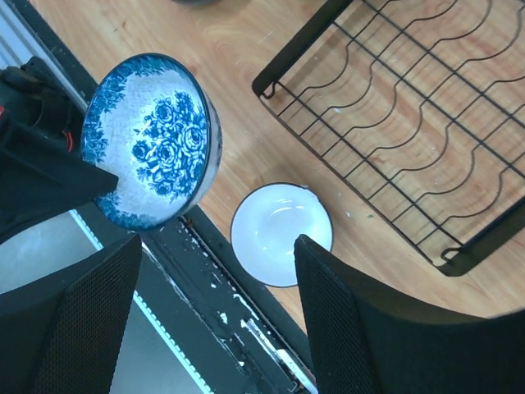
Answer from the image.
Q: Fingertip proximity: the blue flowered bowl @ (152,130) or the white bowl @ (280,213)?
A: blue flowered bowl
